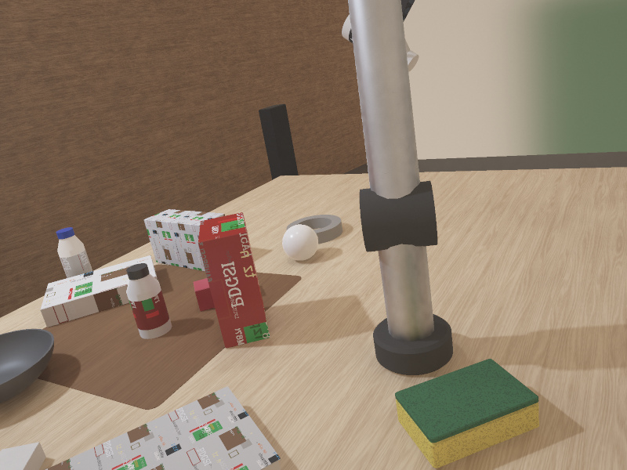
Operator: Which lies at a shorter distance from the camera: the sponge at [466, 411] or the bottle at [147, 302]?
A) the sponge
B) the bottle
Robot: A) the sponge
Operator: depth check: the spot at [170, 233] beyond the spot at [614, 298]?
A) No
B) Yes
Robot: B) Yes
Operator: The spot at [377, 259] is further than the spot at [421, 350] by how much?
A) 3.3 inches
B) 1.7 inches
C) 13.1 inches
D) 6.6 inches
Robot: C) 13.1 inches
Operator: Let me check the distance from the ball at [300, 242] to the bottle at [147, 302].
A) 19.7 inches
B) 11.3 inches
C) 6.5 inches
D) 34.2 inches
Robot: B) 11.3 inches
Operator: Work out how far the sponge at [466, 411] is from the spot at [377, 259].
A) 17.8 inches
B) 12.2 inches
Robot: A) 17.8 inches
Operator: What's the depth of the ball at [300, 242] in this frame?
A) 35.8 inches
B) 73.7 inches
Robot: A) 35.8 inches
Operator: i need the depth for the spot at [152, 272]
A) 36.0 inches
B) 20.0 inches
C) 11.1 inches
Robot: A) 36.0 inches
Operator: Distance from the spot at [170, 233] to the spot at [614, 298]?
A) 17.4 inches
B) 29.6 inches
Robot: B) 29.6 inches
